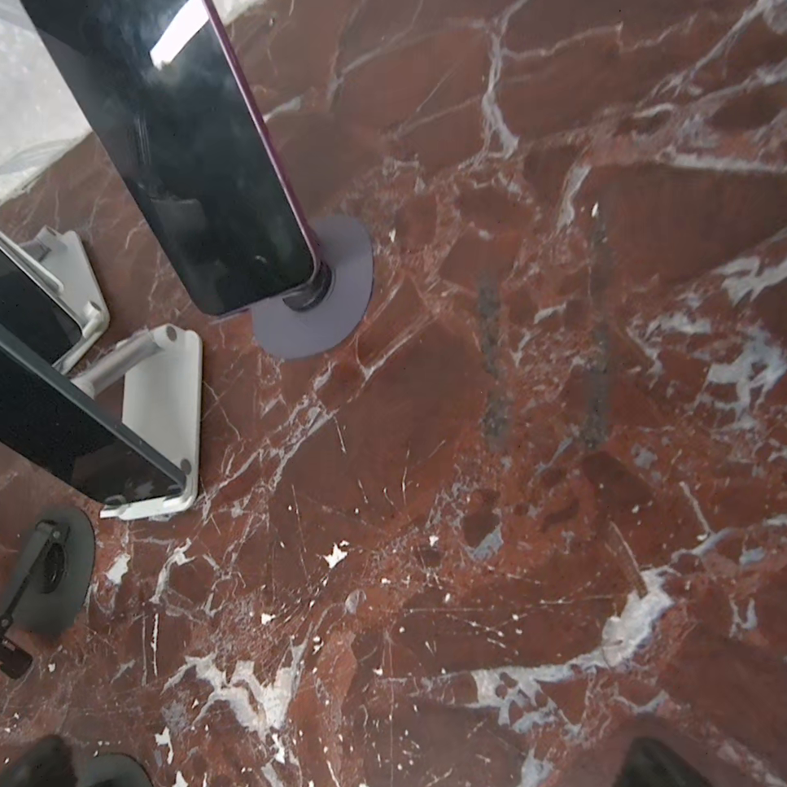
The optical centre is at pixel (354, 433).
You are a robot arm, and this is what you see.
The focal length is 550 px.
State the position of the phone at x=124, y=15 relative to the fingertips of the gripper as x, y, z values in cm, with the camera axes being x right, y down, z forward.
(-8.0, -20.4, 11.3)
